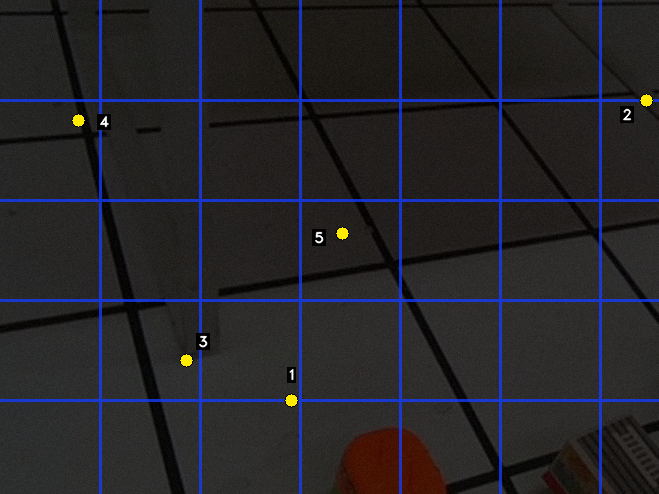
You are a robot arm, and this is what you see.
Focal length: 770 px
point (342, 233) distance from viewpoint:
32.0cm
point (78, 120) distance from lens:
35.4cm
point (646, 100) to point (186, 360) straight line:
30.6cm
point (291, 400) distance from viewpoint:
25.8cm
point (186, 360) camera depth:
26.6cm
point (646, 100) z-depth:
42.8cm
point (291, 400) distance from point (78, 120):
17.0cm
